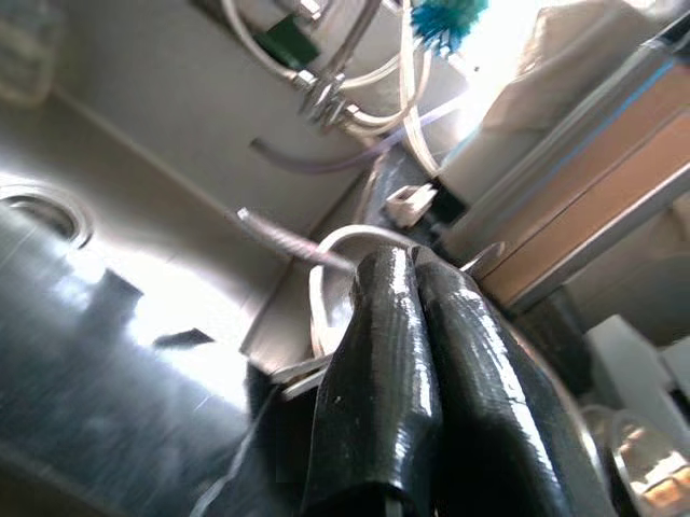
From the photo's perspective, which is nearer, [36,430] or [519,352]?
[519,352]

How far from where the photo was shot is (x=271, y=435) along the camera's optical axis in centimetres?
17.3

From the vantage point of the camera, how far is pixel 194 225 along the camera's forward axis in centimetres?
58.9

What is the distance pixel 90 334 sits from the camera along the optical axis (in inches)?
6.12

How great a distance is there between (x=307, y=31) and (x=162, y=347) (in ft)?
1.55

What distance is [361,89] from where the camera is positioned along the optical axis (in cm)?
55.9

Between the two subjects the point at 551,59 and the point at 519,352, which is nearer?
the point at 519,352

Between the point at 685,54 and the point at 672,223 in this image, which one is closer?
the point at 685,54

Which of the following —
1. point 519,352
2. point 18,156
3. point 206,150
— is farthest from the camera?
point 206,150

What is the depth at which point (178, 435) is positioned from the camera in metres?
0.15

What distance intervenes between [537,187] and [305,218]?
0.33 meters

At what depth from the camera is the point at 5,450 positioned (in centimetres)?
12.3

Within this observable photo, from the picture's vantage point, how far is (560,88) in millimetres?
416

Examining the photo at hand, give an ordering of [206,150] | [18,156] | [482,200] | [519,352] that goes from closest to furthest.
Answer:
[519,352] → [482,200] → [18,156] → [206,150]

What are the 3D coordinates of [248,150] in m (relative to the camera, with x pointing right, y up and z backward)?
(-0.133, 0.139, -0.586)

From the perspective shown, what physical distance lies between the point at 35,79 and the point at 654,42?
2.151ft

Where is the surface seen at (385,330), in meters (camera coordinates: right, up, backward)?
(0.006, -0.011, -0.062)

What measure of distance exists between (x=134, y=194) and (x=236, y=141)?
0.494 ft

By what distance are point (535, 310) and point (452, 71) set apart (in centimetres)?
31.0

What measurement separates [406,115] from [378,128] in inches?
1.39

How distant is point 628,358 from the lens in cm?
53.6

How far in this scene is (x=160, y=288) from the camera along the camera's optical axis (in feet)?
1.61

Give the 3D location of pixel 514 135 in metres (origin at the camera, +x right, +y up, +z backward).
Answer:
(0.174, 0.122, -0.447)
